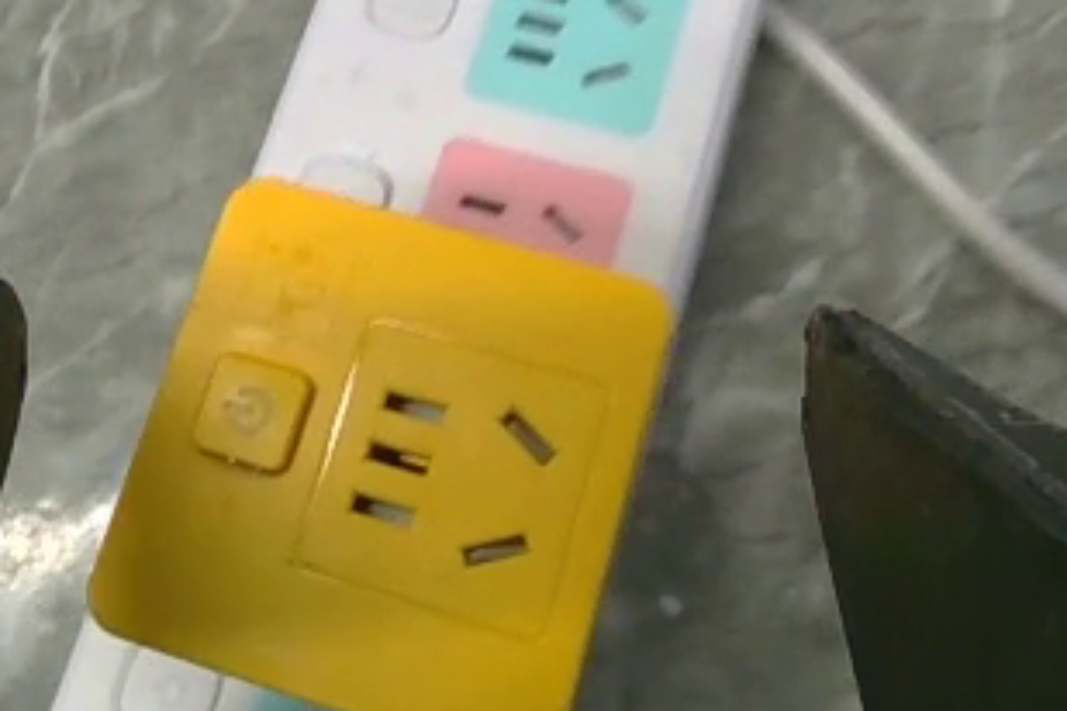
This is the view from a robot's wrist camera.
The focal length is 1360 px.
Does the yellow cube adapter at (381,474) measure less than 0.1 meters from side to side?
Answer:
Yes
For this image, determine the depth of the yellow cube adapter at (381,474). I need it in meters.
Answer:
0.161 meters
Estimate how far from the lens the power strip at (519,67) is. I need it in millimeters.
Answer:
241 millimeters
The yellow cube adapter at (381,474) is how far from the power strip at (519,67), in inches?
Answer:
3.9 inches
